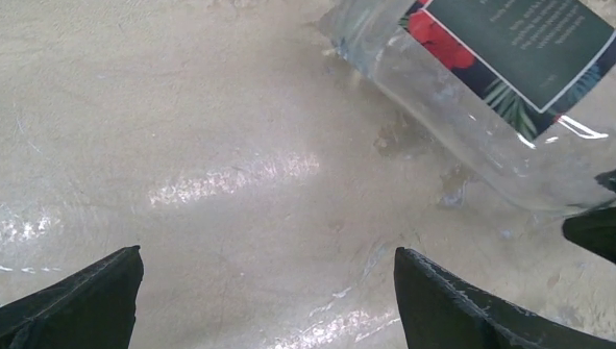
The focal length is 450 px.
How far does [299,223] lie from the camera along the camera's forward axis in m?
0.258

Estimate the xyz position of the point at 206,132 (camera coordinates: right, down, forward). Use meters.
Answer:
(-0.057, -0.023, 0.248)

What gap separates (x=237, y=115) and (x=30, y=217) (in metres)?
0.118

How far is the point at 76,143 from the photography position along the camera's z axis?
22.4cm

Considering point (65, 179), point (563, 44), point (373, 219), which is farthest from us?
point (373, 219)

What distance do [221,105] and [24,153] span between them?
10.3 centimetres

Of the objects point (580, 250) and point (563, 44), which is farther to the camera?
point (580, 250)

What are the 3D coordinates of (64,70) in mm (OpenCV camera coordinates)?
(-127, -54, 228)

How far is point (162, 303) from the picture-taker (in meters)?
0.224

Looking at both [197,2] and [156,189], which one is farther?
[197,2]

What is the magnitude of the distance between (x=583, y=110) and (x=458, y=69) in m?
0.056

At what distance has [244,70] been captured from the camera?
0.263 metres

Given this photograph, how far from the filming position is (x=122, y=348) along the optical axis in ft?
0.415

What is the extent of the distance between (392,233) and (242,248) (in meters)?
0.094

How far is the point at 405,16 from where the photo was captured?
0.208m

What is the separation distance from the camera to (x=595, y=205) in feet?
0.742

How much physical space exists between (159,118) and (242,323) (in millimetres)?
119

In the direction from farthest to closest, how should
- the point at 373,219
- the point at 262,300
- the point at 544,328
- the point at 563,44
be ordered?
the point at 373,219
the point at 262,300
the point at 563,44
the point at 544,328

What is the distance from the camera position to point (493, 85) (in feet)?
0.657

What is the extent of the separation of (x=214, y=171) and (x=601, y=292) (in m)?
0.290

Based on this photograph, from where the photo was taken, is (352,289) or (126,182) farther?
(352,289)

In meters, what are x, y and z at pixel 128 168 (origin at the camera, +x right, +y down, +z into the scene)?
(-0.094, -0.003, 0.231)

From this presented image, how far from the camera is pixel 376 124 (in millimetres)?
287
